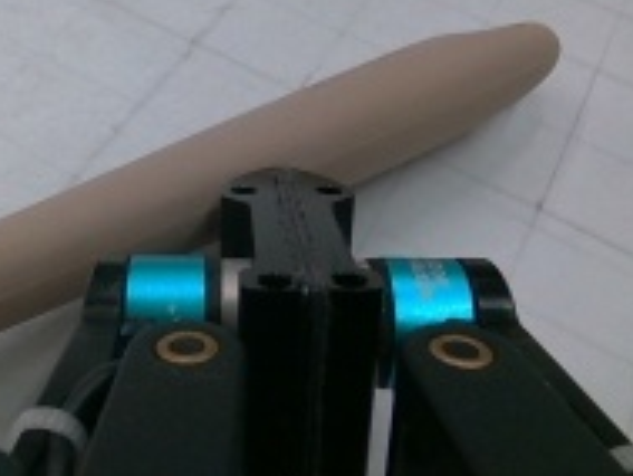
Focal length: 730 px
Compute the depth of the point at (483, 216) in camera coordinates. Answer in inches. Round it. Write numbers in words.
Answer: five inches
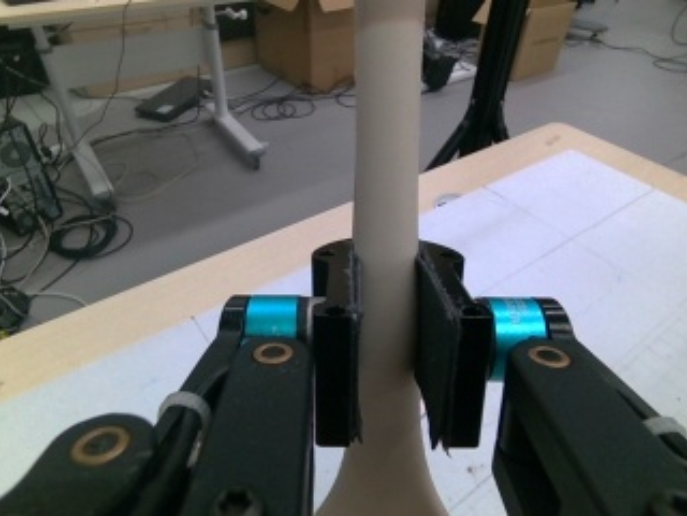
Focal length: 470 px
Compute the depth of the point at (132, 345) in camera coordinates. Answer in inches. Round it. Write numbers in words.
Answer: sixteen inches
